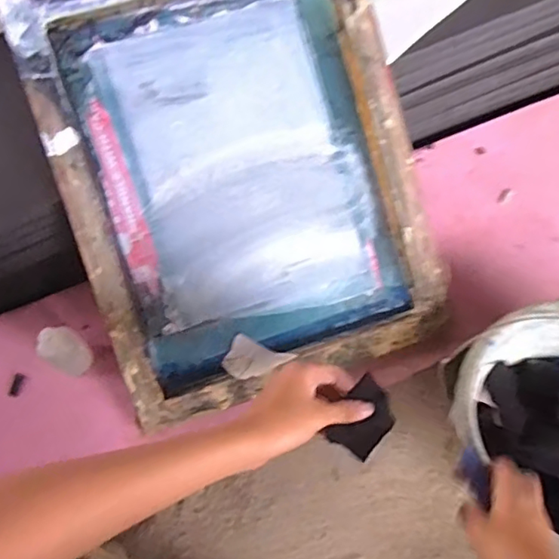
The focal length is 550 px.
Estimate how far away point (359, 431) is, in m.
0.449
